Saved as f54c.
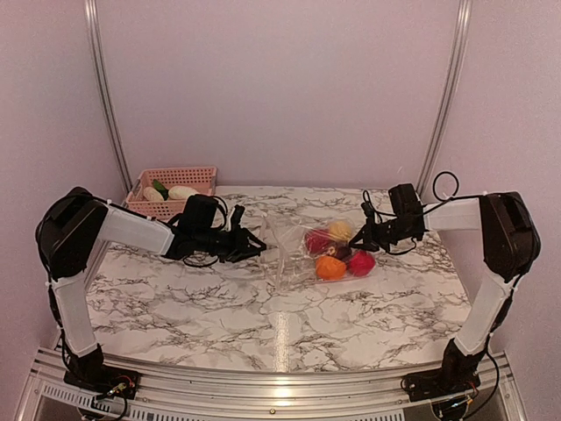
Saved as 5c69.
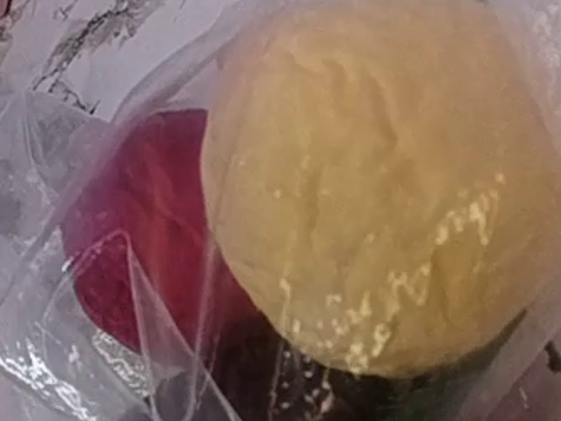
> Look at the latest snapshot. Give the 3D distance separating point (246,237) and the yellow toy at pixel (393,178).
0.029 m
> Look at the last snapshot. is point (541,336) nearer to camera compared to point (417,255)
no
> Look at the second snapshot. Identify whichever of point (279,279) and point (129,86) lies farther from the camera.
point (129,86)
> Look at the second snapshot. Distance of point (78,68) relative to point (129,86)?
0.065 m
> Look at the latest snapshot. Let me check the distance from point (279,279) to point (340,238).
0.014 m
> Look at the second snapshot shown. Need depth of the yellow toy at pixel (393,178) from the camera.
0.098 m
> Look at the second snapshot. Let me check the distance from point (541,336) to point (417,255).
0.053 m
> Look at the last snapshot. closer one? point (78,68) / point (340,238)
point (340,238)
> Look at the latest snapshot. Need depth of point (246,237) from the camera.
0.107 m
